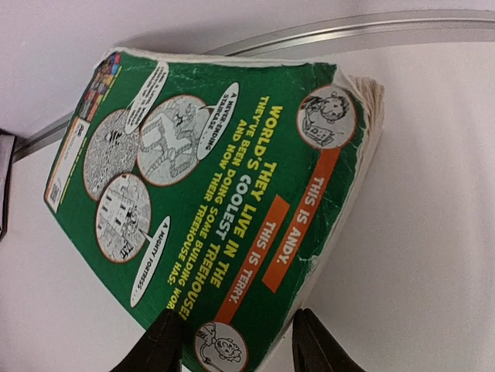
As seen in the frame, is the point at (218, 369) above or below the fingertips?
below
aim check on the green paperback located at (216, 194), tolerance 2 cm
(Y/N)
N
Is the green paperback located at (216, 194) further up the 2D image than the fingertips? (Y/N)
Y
